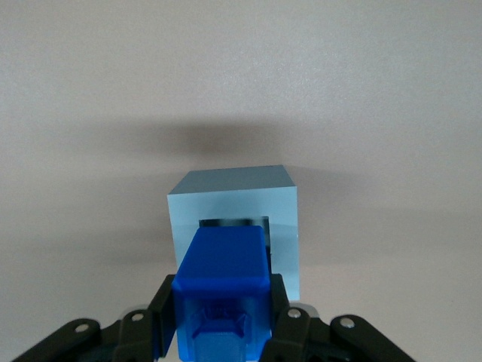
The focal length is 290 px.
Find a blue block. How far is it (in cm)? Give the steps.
Location: (221, 288)
Edges: (174, 294), (269, 294)
Apparent size = 269 - 174 = 95 px
True size ≈ 4.2 cm
Distance from the camera = focal length × true size / apparent size = 290 × 4.2 / 95 = 12.8 cm
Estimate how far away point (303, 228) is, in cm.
29.0
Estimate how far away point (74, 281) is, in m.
0.306
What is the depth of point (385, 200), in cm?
28.3
